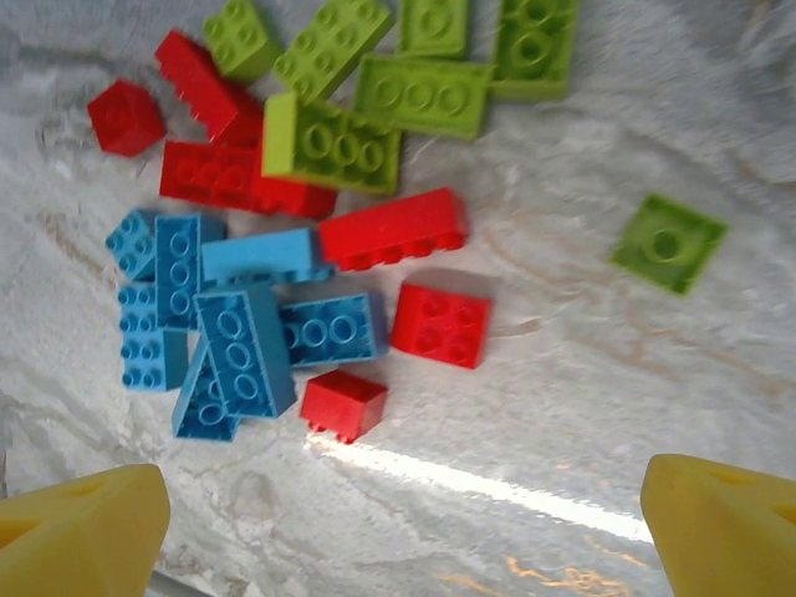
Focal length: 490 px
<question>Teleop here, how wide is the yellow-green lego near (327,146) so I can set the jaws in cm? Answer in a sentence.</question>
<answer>I'd estimate 3.3 cm.</answer>
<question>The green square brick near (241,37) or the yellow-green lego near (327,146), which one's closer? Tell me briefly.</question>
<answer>Looks like the yellow-green lego.</answer>
